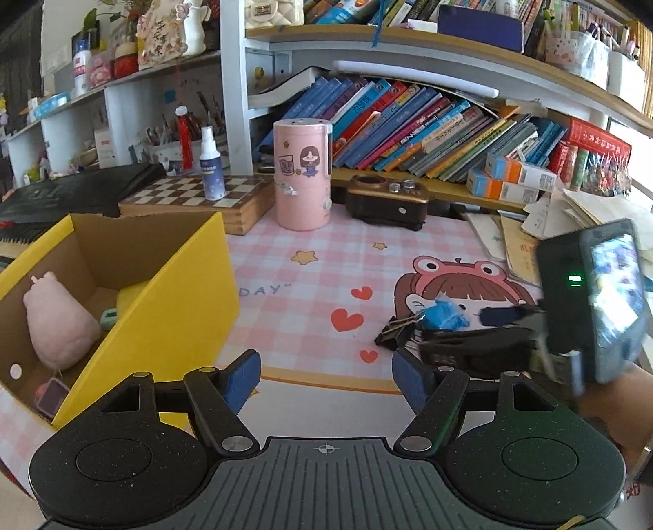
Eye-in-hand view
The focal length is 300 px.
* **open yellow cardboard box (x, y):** x=176, y=310
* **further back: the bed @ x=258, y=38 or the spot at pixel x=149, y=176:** no bed visible
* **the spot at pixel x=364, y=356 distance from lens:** 27.7 cm
